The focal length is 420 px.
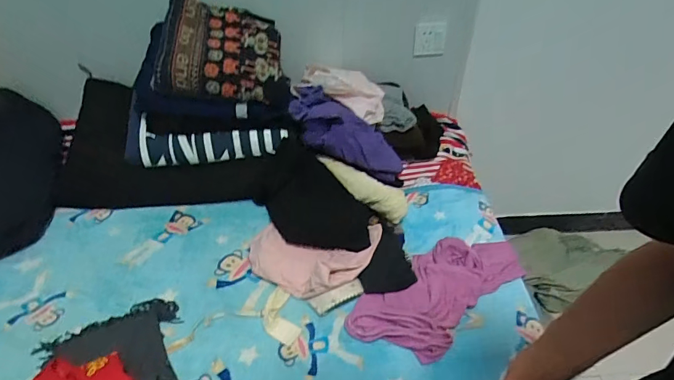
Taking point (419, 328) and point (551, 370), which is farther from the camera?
point (419, 328)

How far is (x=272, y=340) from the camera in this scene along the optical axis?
80.3cm

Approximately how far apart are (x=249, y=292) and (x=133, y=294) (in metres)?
0.243

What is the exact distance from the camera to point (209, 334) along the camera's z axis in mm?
812

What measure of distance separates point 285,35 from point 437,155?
1.772 feet

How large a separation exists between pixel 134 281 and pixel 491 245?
31.74 inches

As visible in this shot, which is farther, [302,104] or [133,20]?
[133,20]

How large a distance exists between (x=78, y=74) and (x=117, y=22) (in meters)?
0.249

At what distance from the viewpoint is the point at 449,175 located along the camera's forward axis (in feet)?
3.774

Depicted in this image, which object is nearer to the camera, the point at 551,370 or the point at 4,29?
the point at 551,370

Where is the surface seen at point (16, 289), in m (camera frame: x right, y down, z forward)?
(-0.699, 0.215, 0.906)

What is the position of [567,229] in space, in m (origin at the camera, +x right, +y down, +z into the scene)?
(0.930, 0.161, 1.680)

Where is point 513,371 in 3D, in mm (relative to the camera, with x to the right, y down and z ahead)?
(208, 214, 490)

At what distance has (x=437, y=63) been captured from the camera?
4.095 feet

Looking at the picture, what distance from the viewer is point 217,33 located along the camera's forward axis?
3.214 ft

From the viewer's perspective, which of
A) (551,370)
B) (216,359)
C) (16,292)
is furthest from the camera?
(16,292)

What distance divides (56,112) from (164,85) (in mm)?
712

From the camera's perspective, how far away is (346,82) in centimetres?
99.3

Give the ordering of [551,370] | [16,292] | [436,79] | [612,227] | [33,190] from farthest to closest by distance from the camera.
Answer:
[612,227] > [436,79] > [33,190] > [16,292] > [551,370]

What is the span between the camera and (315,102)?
0.999 metres

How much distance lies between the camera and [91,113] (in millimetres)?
1180

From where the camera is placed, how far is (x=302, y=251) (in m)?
0.922

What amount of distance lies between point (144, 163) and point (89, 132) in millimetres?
312
